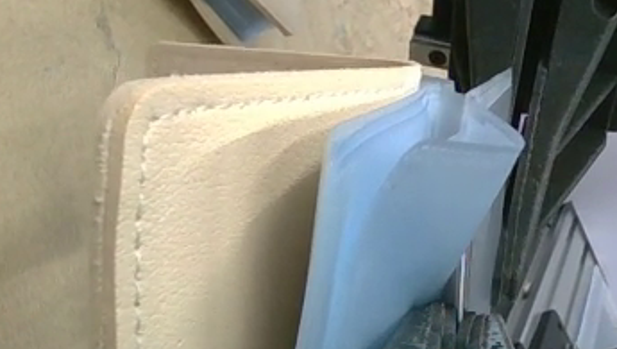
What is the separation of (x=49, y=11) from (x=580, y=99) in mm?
188

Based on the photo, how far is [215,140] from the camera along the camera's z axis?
0.336 feet

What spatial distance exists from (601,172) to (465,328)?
2.158 feet

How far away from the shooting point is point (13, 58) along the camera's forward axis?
0.896 ft

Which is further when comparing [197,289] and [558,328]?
[558,328]

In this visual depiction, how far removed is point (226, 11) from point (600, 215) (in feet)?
1.72

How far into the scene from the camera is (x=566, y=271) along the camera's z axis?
672mm

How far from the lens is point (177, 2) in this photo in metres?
0.35

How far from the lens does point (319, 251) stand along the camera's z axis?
102 mm

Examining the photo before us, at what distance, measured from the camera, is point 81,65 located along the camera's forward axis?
29.5cm

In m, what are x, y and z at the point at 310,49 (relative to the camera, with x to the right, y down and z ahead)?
(0.003, -0.068, 0.437)

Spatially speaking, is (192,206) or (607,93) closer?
(192,206)

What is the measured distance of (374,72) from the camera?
12.0 cm

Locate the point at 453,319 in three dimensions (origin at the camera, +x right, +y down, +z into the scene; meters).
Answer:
(0.025, 0.025, 0.131)

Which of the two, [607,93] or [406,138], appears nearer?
[406,138]

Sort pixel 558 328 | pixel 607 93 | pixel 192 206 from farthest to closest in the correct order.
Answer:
pixel 558 328
pixel 607 93
pixel 192 206

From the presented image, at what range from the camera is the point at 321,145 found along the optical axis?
113mm

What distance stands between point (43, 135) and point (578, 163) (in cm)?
16.9

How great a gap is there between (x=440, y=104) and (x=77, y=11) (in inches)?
8.23

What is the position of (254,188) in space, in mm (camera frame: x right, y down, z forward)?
(-6, 2, 107)

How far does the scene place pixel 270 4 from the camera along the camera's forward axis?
1.137 ft

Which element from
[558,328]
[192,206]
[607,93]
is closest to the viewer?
[192,206]
